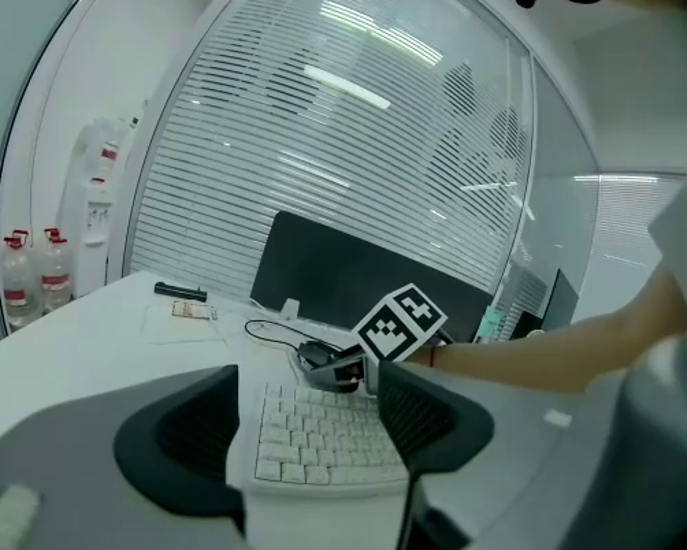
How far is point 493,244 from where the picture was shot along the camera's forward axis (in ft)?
2.398

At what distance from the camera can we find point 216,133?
15.34 inches

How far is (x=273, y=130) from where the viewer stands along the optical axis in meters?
0.431

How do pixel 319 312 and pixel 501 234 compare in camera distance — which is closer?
pixel 319 312

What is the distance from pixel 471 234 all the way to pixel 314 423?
2.456 feet

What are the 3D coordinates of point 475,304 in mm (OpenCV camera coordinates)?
(472, 106, 687)

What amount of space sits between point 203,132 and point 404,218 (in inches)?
23.49

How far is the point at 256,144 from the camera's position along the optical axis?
0.428 metres

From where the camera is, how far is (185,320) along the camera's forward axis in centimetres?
31.8

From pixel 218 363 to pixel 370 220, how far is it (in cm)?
49.0

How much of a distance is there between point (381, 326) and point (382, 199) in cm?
43.0

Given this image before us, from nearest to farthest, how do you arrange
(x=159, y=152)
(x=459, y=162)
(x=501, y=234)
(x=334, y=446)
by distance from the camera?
(x=334, y=446), (x=159, y=152), (x=459, y=162), (x=501, y=234)

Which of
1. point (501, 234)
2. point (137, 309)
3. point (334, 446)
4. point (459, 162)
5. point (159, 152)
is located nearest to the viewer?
point (334, 446)

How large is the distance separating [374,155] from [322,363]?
0.530 m

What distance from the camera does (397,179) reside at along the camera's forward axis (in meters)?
0.560

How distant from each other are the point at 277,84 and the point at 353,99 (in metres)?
0.212

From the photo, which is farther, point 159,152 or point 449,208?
point 449,208

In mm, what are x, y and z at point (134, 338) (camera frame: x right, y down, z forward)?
(-312, 102, 215)

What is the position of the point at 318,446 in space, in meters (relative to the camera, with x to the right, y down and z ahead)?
(-0.022, 0.190, 0.190)

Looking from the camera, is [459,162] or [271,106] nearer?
[271,106]

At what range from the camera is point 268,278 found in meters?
0.463

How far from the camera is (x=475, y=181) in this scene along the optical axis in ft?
2.117

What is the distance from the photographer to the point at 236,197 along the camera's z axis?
44.5 centimetres
